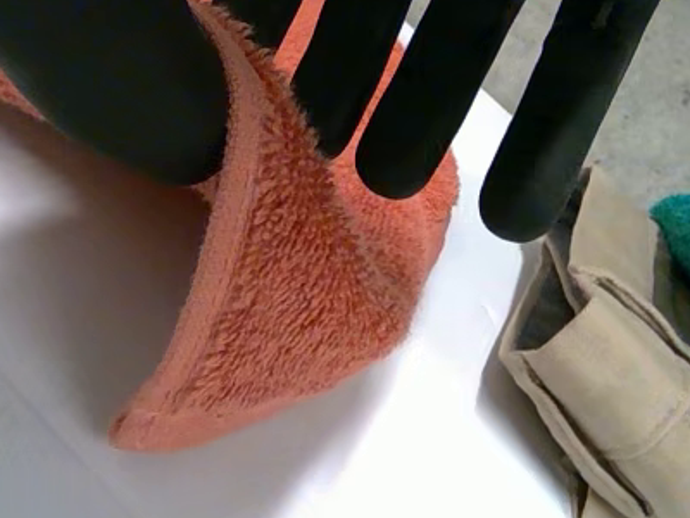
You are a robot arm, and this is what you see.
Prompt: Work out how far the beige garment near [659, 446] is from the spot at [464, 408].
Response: ~5.2 cm

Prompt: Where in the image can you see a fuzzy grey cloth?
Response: This photo doesn't show any fuzzy grey cloth.

